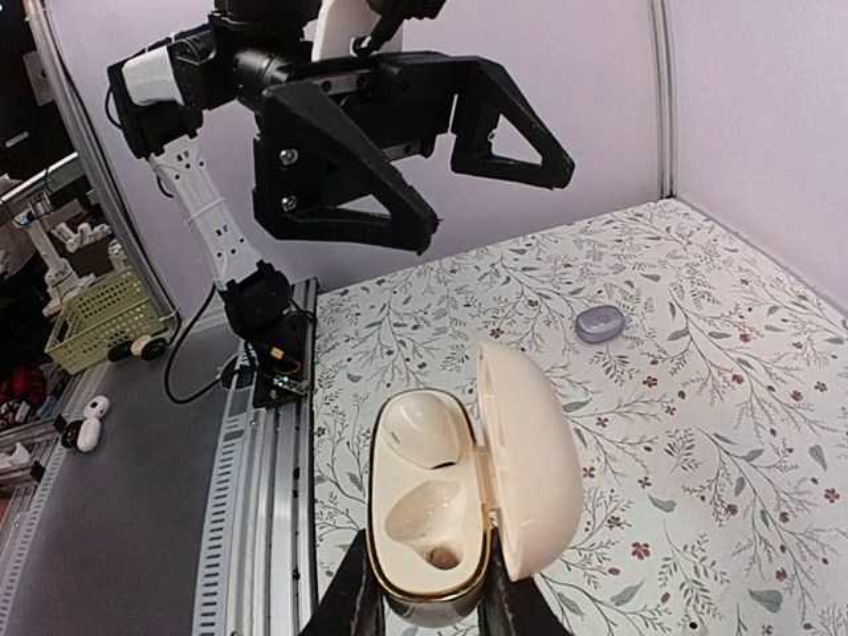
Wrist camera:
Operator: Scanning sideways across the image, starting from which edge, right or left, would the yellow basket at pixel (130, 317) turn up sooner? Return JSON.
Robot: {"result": "left"}
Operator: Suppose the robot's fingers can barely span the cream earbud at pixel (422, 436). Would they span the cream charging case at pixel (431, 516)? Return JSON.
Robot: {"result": "no"}
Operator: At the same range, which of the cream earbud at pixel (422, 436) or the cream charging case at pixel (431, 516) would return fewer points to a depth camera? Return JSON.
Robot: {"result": "the cream earbud"}
